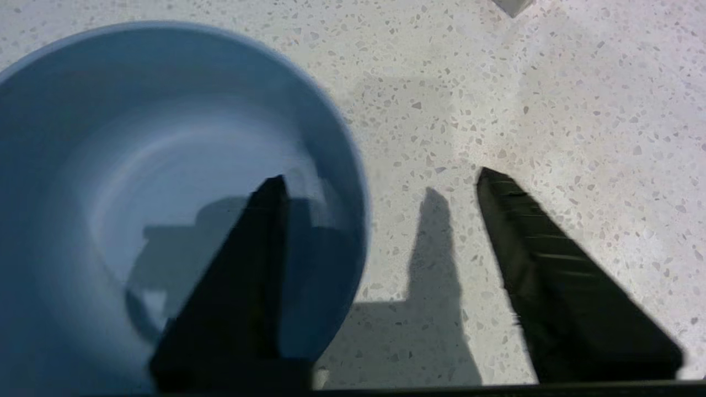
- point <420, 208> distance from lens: 6.3 in
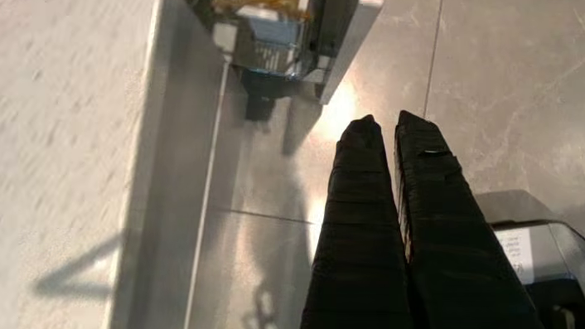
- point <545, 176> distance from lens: 44.7 in
